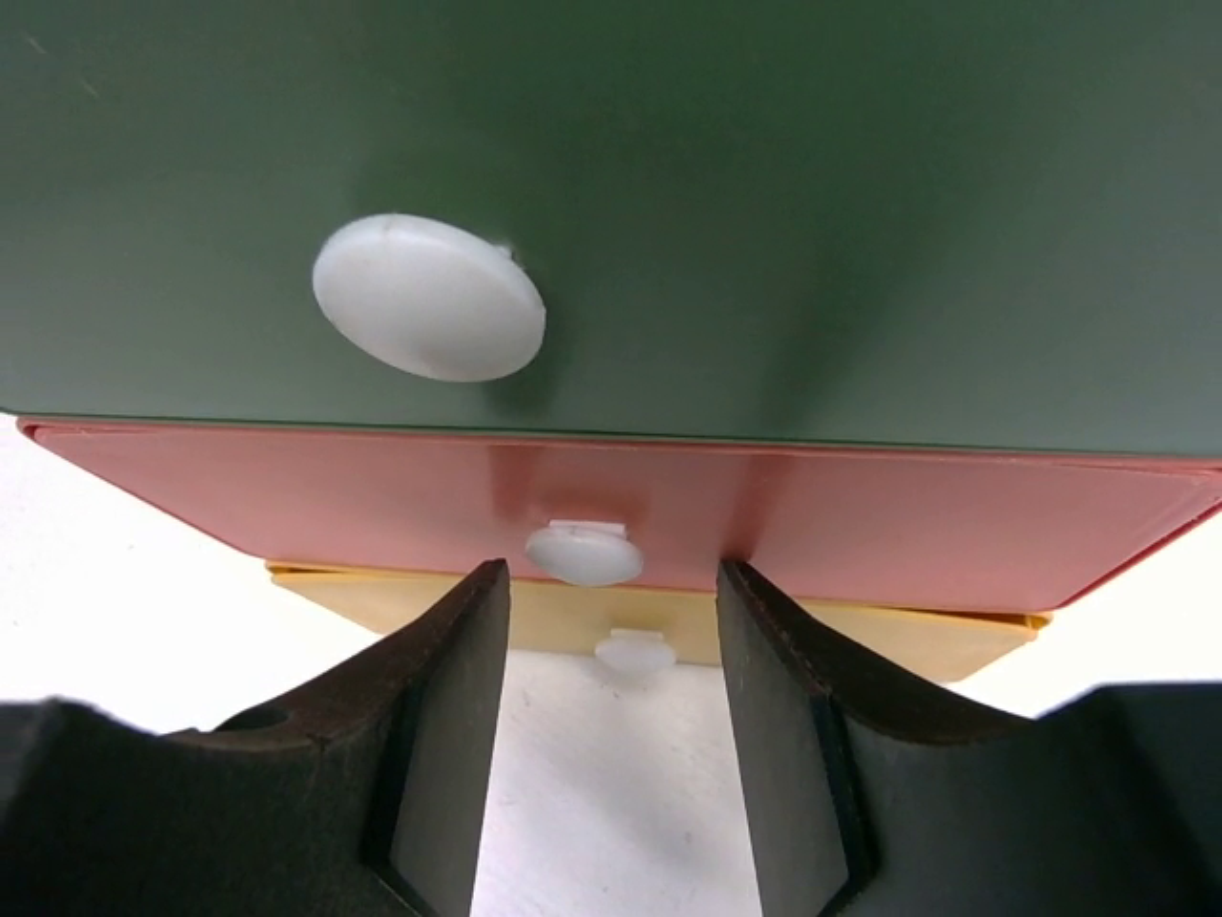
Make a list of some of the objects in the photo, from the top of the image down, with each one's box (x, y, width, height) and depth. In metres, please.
green drawer: [0, 0, 1222, 455], 0.070 m
red drawer: [23, 420, 1199, 191], 0.124 m

